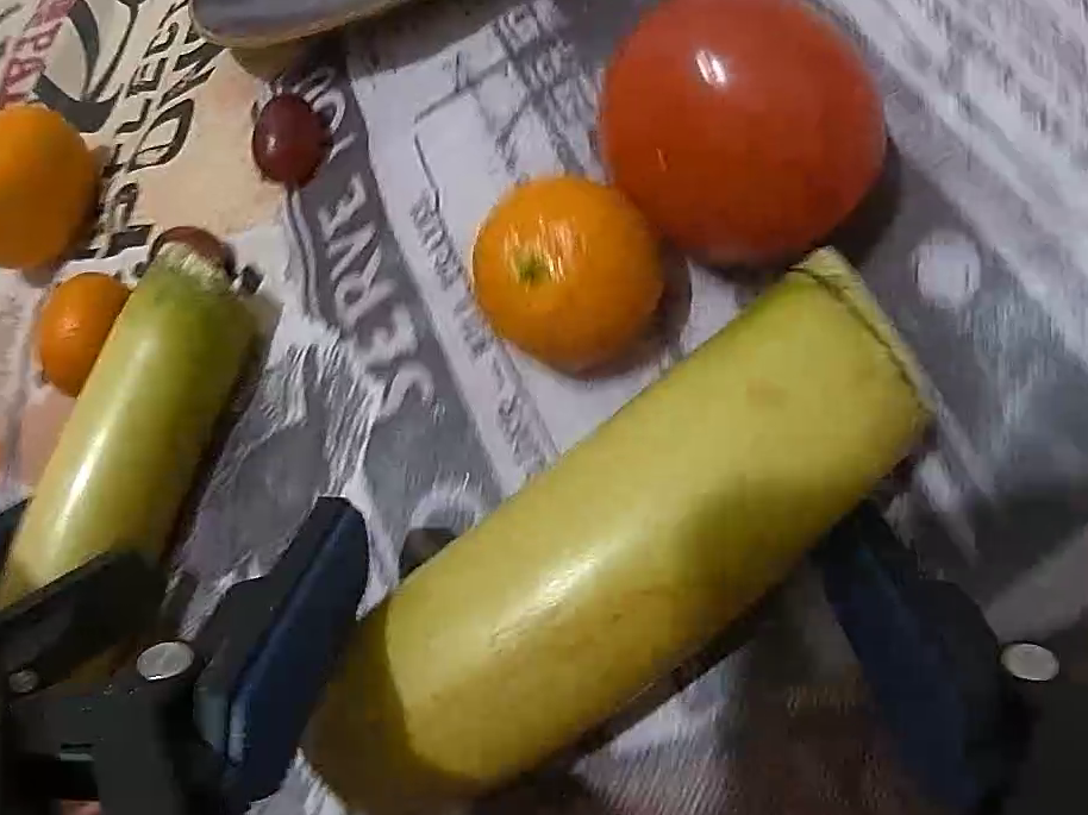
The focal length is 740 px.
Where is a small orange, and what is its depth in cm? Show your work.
Pixel: (569, 279)
Edges: (485, 222), (651, 317)
Span in pixels = √((651 − 485)² + (317 − 222)²) = 191 px
Physical span ≈ 3.3 cm
Distance from the camera = focal length × physical span / span in pixels = 740 × 3.3 / 191 = 12.8 cm
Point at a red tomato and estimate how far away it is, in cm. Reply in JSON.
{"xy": [742, 118], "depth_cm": 10.4}
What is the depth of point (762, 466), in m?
0.091
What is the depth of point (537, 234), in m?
0.120
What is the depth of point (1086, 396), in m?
0.100
